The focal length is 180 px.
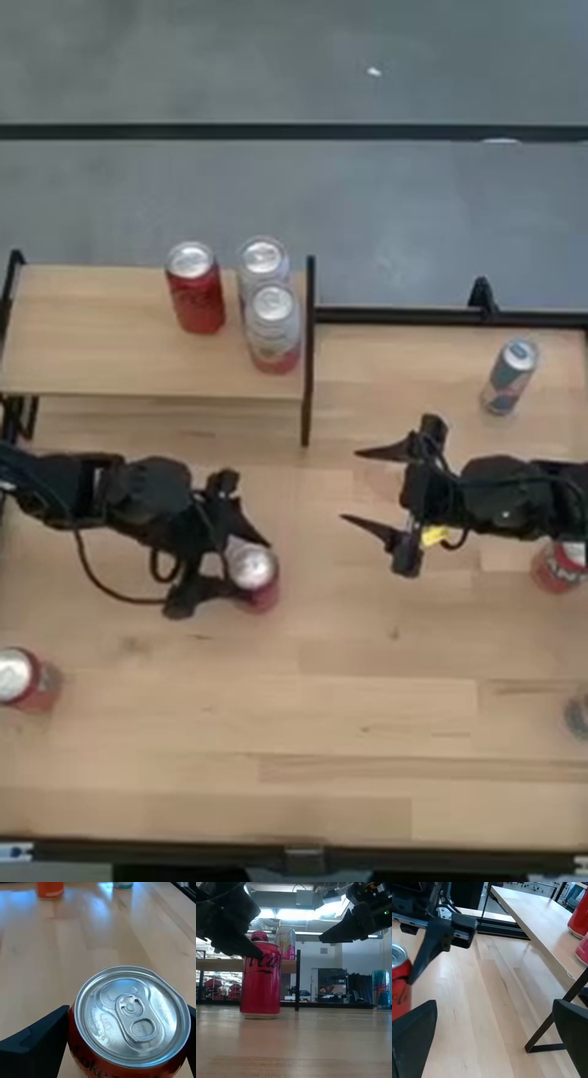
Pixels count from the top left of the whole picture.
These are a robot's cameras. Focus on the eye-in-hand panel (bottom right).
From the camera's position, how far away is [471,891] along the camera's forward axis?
200.7 centimetres

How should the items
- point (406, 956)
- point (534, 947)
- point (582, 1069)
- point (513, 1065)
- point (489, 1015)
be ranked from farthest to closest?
point (534, 947) > point (489, 1015) > point (513, 1065) > point (406, 956) > point (582, 1069)

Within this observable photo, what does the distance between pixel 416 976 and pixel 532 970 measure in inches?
13.72

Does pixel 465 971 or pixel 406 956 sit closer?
pixel 406 956

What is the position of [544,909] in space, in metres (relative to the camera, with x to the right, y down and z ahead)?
(0.125, -0.162, 0.420)

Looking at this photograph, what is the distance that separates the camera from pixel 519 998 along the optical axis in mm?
382

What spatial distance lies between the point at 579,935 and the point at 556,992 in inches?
6.09

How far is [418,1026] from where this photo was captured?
3.12 inches

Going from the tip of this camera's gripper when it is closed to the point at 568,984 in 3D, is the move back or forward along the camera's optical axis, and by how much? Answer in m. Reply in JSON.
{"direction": "forward", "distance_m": 0.105}

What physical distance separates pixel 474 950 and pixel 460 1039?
272 mm

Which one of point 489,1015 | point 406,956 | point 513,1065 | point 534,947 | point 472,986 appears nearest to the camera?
point 406,956

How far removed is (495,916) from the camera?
0.664m

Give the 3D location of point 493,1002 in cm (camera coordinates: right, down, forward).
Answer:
(0.6, 4.4, 35.0)

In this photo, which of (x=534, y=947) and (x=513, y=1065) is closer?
(x=513, y=1065)

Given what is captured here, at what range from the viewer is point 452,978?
14.55 inches

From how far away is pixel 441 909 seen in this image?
0.537 meters

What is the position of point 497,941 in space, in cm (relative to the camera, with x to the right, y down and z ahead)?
(2.2, -12.1, 55.7)

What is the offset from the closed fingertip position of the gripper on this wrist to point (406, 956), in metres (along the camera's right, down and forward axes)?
(-0.094, -0.044, 0.078)

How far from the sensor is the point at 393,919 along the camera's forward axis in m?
0.215

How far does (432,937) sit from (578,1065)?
0.586 feet

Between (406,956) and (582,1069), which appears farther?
(406,956)

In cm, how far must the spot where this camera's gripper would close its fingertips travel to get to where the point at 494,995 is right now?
25.8

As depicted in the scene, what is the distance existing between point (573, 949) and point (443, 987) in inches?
9.21

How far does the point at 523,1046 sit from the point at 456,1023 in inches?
4.54

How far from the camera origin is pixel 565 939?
299 mm

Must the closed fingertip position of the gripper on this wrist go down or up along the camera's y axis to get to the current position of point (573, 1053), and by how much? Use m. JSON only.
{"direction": "down", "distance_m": 0.019}

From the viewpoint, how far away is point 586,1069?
0.083 metres
